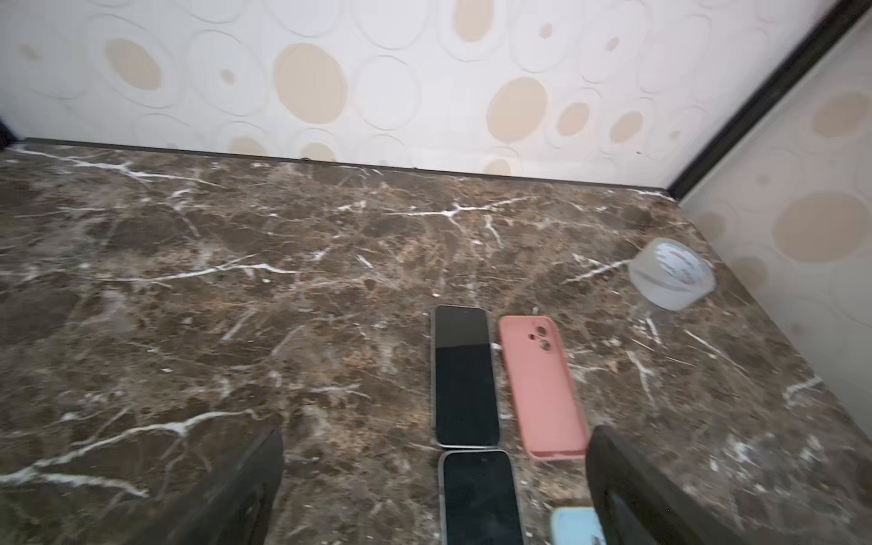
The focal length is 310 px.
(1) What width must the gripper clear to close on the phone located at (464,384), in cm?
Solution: roughly 6.9 cm
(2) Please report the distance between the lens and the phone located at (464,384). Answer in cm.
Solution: It's about 32.7 cm away.
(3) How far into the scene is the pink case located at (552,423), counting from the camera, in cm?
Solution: Close to 32.5 cm.
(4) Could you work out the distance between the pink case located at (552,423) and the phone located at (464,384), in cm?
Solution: They're about 10.1 cm apart.
